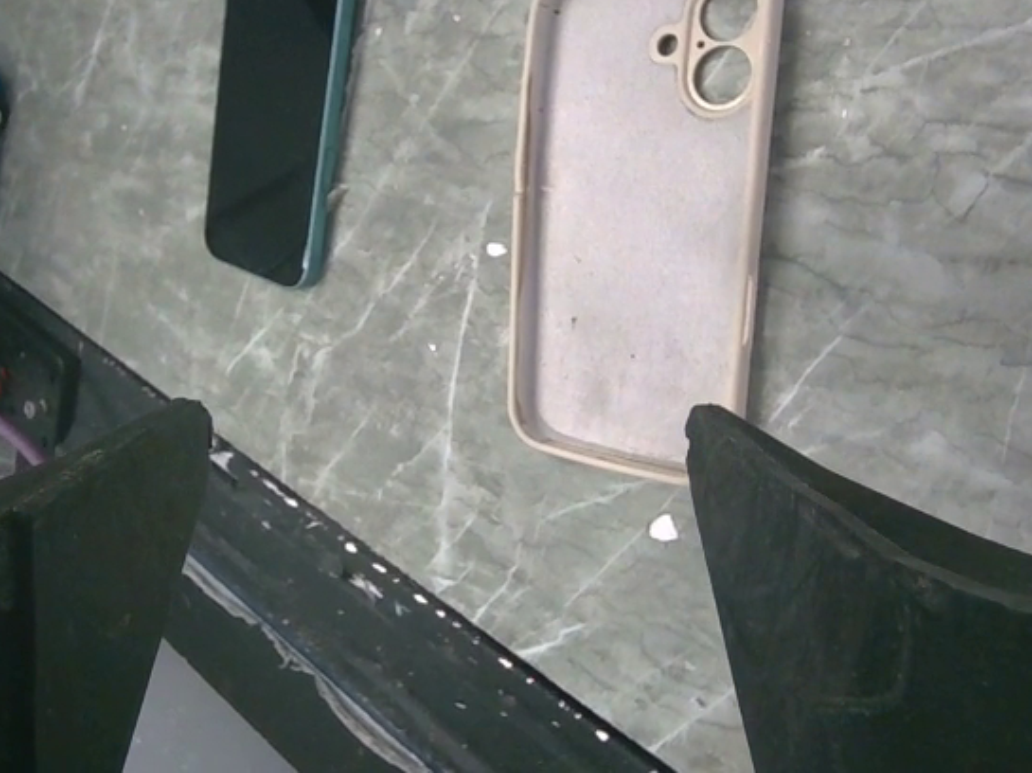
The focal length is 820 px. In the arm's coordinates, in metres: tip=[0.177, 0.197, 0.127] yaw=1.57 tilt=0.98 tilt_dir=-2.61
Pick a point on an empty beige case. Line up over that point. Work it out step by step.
Empty beige case: at (642, 205)
Going straight down, the gripper lands at: (698, 353)
Gap right in the image: about -0.018 m
Gap up in the image: about 0.044 m
Image right, in the arm's axes = (cos(yaw), sin(yaw)) = (cos(1.57), sin(1.57)) = (0.001, 1.000)
Image up, in the arm's axes = (-sin(yaw), cos(yaw)) = (-1.000, 0.001)
Move = gap right * image right + gap up * image up = -0.018 * (0.001, 1.000) + 0.044 * (-1.000, 0.001) = (-0.044, -0.018) m
Goal = tip + move = (0.177, 0.197) + (-0.044, -0.018) = (0.133, 0.179) m
Distance to move = sqrt((-0.044)^2 + (-0.018)^2) = 0.048 m
Lined up before the move (within 0.02 m)? 0.048 >= 0.02, so no
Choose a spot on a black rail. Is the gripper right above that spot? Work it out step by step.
Black rail: at (377, 584)
Going straight down, the gripper lands at: (698, 353)
Gap right in the image: about -0.132 m
Gap up in the image: about -0.103 m
Image right, in the arm's axes = (cos(yaw), sin(yaw)) = (cos(1.57), sin(1.57)) = (0.001, 1.000)
Image up, in the arm's axes = (-sin(yaw), cos(yaw)) = (-1.000, 0.001)
Move = gap right * image right + gap up * image up = -0.132 * (0.001, 1.000) + (-0.103) * (-1.000, 0.001) = (0.103, -0.132) m
Goal = tip + move = (0.177, 0.197) + (0.103, -0.132) = (0.280, 0.065) m
Distance to move = sqrt(0.103^2 + (-0.132)^2) = 0.167 m
Lined up (within 0.02 m)? 0.167 >= 0.02, so no
